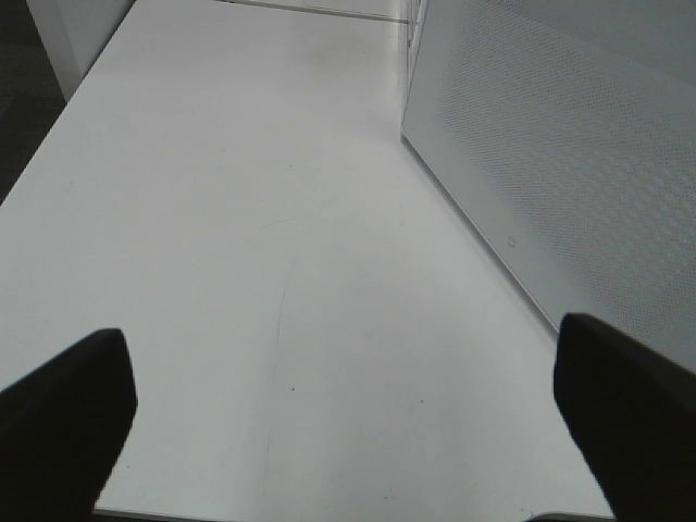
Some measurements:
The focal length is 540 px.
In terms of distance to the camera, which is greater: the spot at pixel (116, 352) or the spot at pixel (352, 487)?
The spot at pixel (352, 487).
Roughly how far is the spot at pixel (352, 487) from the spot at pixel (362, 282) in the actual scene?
About 15.9 cm.
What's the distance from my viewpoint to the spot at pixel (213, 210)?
About 48.2 cm.
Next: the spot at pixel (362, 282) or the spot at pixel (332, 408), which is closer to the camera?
The spot at pixel (332, 408).
